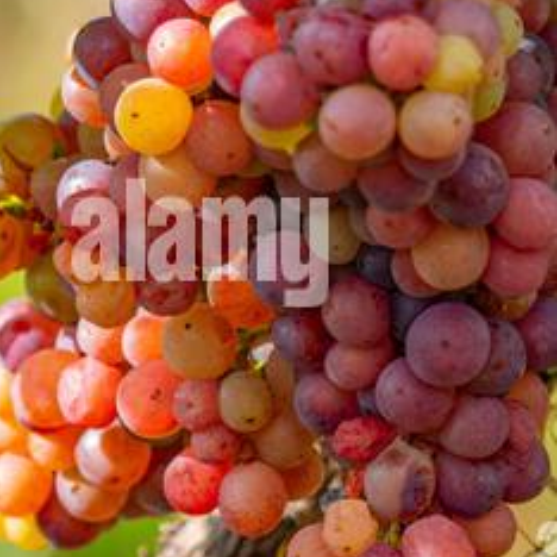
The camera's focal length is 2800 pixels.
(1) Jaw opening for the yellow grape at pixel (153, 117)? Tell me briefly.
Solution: Just about 1.4 cm.
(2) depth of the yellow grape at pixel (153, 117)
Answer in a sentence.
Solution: It's roughly 52.3 cm from the lens.
